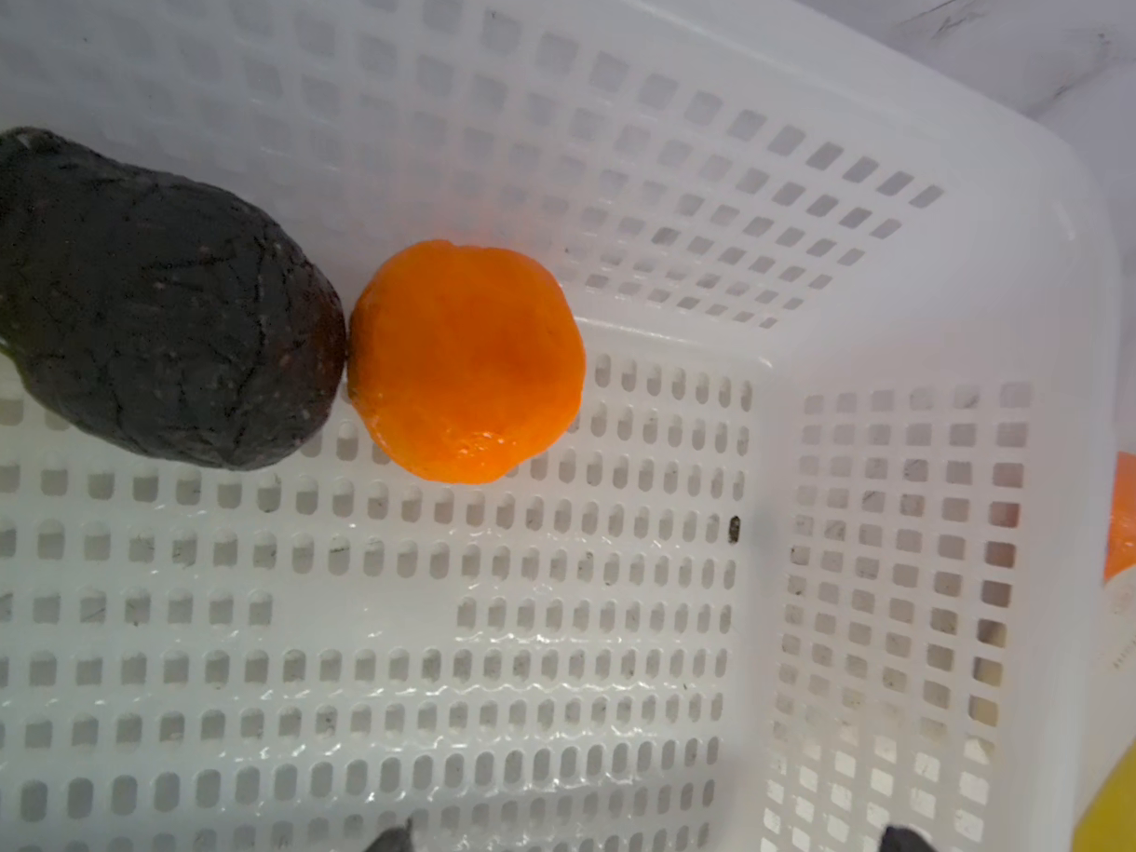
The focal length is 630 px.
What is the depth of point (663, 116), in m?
0.134
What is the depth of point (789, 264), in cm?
18.5
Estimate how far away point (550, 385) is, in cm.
16.5
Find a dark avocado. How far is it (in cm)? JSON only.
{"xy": [147, 298], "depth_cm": 12.0}
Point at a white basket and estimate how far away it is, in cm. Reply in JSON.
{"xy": [939, 250], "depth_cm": 17.2}
